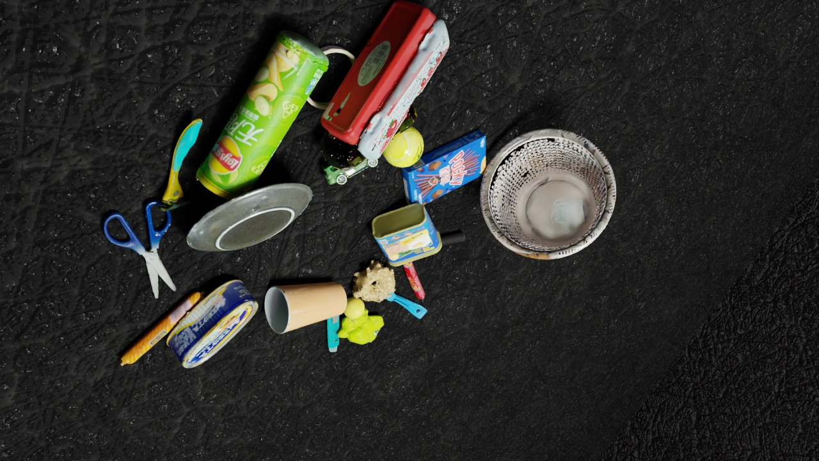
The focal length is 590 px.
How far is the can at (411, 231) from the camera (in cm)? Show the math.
Edge pixels: (378, 244), (433, 225)
Real size ≈ 10.2 cm
Apparent size = √((433 - 378)² + (244 - 225)²) = 58 px
Depth = focal length · real size / apparent size = 590 · 10.2 / 58 = 103.8 cm
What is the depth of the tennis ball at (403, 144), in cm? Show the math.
Edge pixels: (390, 164), (420, 133)
Real size ≈ 6.6 cm
Apparent size = √((420 - 390)² + (164 - 133)²) = 43 px
Depth = focal length · real size / apparent size = 590 · 6.6 / 43 = 90.6 cm
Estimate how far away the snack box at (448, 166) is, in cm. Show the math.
Edge pixels: (404, 190), (486, 148)
Real size ≈ 15.7 cm
Apparent size = √((486 - 404)² + (190 - 148)²) = 92 px
Depth = focal length · real size / apparent size = 590 · 15.7 / 92 = 100.7 cm
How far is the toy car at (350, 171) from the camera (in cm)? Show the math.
Edge pixels: (325, 177), (376, 162)
Real size ≈ 8.0 cm
Apparent size = √((376 - 325)² + (177 - 162)²) = 53 px
Depth = focal length · real size / apparent size = 590 · 8.0 / 53 = 89.1 cm
